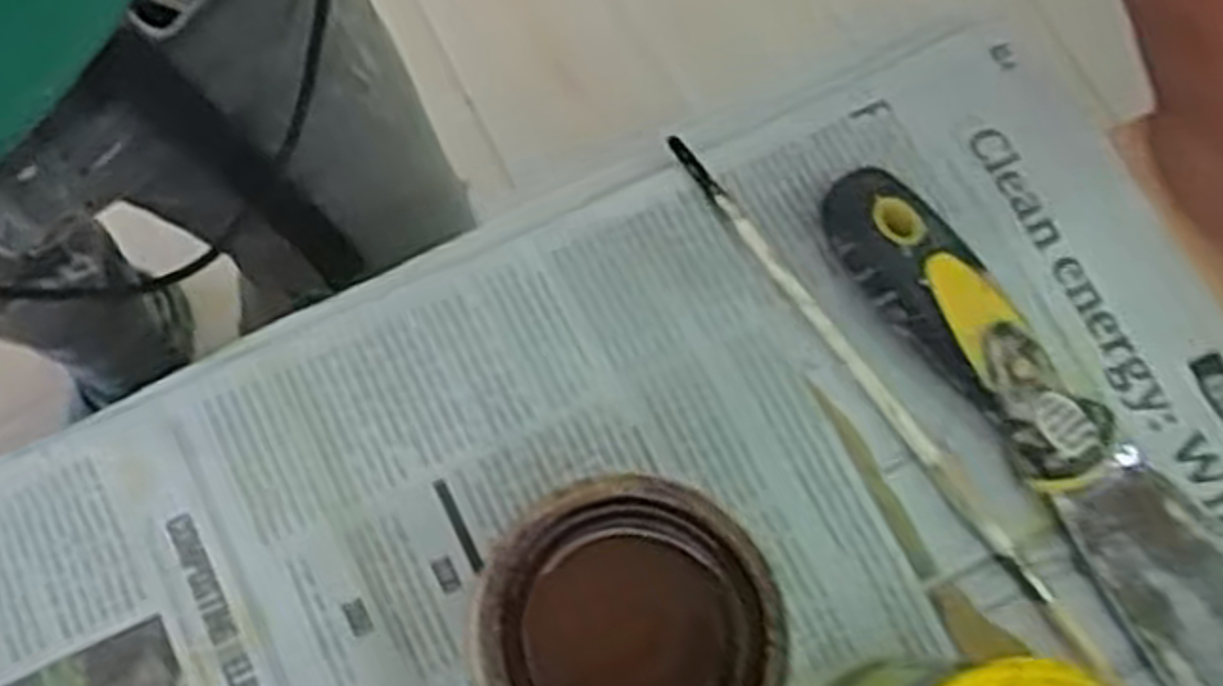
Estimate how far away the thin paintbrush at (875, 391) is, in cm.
39.7
